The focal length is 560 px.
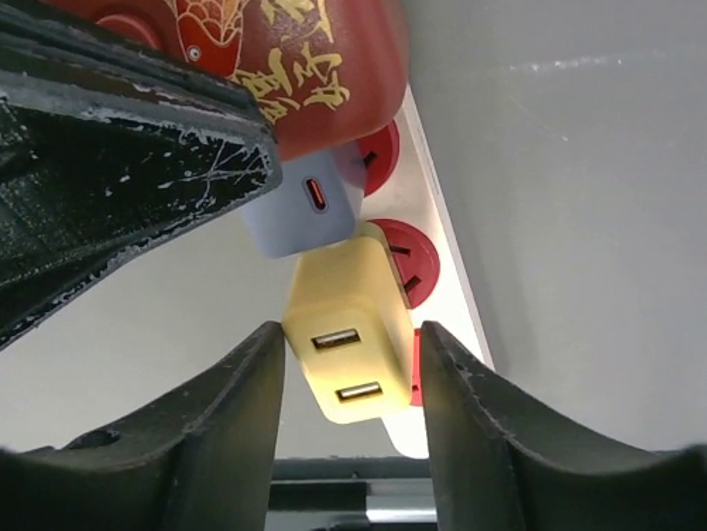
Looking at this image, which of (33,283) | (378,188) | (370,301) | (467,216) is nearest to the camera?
(33,283)

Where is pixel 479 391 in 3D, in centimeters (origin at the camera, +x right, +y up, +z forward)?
(2.2, -2.2, 9.5)

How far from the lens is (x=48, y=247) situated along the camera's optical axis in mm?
82

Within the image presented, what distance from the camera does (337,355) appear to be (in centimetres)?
14.3

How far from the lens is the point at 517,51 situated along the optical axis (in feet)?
0.565

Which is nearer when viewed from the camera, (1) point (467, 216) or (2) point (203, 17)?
(2) point (203, 17)

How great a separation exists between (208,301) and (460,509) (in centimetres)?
17.0

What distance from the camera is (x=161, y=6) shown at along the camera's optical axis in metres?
0.091

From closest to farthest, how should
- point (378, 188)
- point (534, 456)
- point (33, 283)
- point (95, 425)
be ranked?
1. point (534, 456)
2. point (33, 283)
3. point (378, 188)
4. point (95, 425)

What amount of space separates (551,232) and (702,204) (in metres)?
0.053

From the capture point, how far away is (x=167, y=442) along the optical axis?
7.2 cm

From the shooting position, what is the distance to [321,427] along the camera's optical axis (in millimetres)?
268

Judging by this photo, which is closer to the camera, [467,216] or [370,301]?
[370,301]

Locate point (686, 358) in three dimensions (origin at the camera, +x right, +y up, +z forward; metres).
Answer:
(0.140, -0.039, 0.228)

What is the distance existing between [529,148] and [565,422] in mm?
126

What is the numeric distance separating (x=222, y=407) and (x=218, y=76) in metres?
0.054

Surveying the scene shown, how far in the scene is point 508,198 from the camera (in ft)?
0.651

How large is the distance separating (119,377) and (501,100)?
211mm

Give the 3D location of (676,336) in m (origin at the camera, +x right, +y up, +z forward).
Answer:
(0.132, -0.029, 0.222)

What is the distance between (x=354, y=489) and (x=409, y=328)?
177 millimetres

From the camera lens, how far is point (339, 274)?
14.8 centimetres

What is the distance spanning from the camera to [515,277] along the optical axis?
215mm

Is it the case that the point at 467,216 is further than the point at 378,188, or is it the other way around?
the point at 467,216
